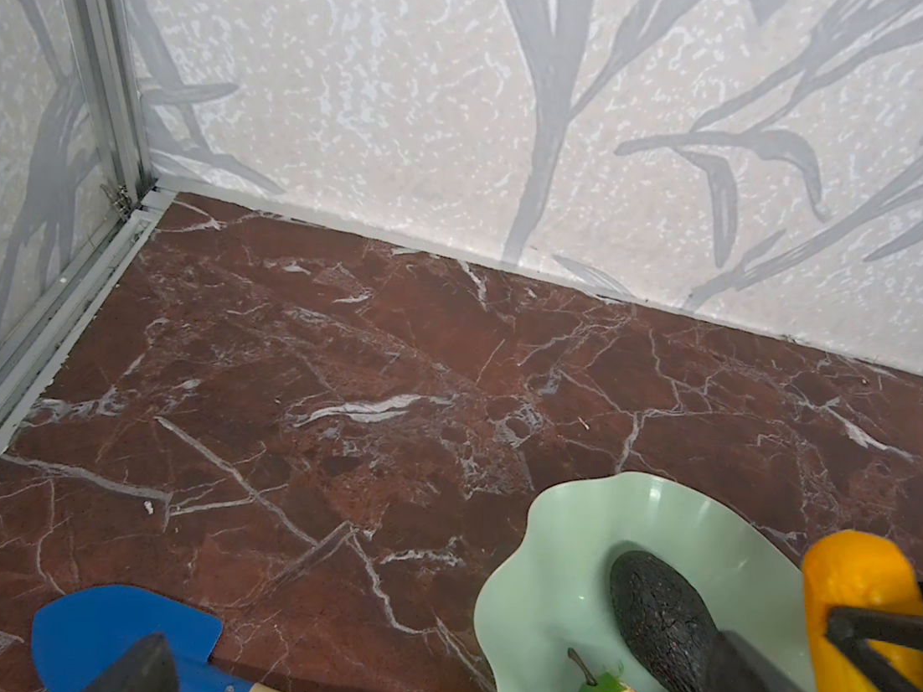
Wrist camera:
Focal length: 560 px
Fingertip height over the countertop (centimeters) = 25.6
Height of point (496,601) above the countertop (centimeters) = 5.5
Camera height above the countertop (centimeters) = 35.8
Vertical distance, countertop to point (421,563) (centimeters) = 0.0
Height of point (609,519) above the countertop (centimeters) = 4.7
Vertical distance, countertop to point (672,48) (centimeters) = 21.0
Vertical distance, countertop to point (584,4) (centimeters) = 22.1
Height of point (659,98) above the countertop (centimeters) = 17.3
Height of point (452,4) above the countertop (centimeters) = 19.7
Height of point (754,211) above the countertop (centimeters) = 10.3
